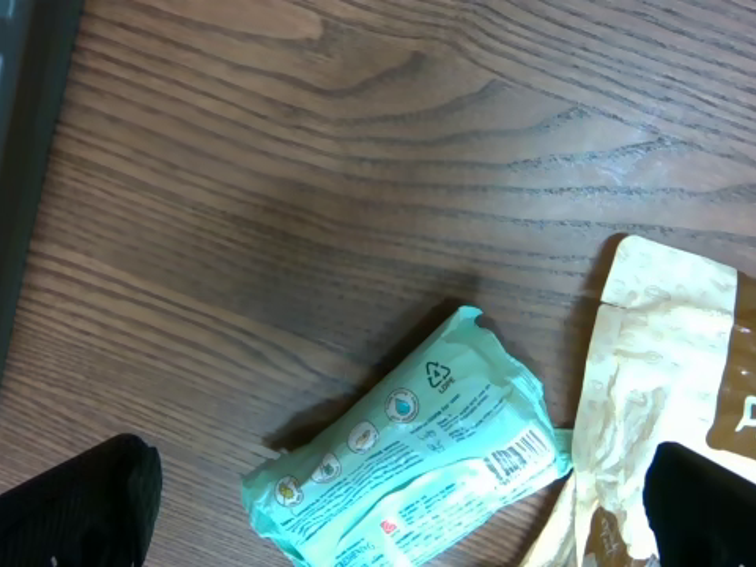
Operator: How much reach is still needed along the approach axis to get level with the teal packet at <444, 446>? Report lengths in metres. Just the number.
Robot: 0.075
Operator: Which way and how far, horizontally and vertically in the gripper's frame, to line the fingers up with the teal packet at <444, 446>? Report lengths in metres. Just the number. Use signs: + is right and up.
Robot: (0.019, -0.067)
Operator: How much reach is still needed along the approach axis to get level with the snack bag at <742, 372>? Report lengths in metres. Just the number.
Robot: 0.070
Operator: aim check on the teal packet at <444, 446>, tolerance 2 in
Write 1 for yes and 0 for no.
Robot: 0
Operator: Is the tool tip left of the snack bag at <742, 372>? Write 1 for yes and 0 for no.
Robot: 1
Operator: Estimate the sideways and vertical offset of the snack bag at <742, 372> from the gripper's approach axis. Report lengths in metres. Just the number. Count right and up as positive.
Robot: (0.118, -0.030)
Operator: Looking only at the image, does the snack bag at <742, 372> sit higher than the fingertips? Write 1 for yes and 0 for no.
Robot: 1
